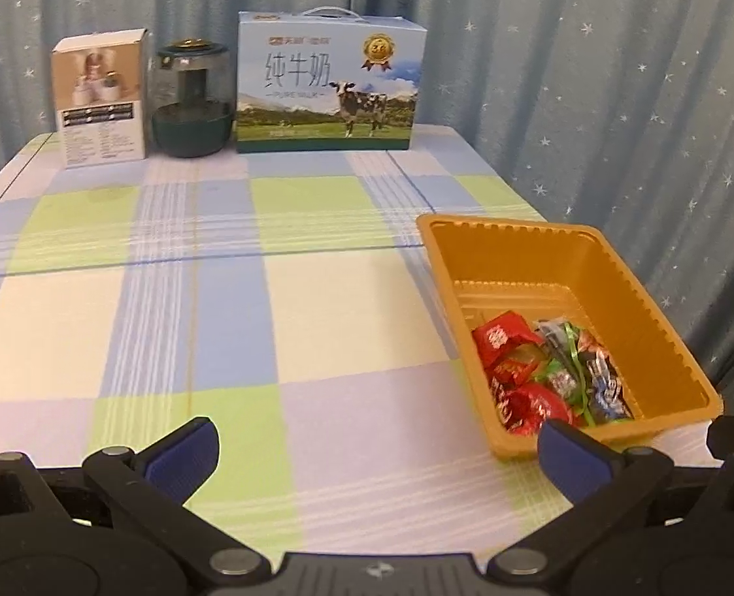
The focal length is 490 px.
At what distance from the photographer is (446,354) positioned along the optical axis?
1.413ft

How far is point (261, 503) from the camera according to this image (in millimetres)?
300

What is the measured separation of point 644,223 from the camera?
1.098 metres

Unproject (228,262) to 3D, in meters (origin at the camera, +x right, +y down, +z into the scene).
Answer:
(-0.144, -0.038, 0.495)

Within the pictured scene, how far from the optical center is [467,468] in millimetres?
339

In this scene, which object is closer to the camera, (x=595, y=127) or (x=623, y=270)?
(x=623, y=270)

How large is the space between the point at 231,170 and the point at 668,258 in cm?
105.9

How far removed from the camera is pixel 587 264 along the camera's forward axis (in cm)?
50.5

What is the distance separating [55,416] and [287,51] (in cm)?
55.2

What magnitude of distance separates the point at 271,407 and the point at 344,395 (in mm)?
58

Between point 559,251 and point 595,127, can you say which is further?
point 595,127

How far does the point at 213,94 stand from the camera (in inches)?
25.28

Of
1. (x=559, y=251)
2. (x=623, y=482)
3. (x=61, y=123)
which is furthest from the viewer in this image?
(x=61, y=123)

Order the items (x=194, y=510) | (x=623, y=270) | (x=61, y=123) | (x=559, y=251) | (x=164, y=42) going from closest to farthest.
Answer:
(x=194, y=510) → (x=623, y=270) → (x=559, y=251) → (x=61, y=123) → (x=164, y=42)

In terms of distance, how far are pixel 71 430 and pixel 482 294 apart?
40.5cm

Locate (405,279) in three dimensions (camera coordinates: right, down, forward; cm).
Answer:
(4.0, -1.9, 50.8)

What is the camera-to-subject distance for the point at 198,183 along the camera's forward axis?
24.19 inches

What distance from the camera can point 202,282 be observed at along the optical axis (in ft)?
1.527

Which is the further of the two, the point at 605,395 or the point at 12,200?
the point at 12,200

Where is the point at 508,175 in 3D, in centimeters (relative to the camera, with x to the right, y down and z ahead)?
(30.7, -26.9, 101.4)

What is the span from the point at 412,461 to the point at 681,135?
1049 mm

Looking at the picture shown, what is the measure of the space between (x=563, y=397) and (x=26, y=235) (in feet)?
1.983

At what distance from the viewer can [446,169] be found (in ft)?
2.411
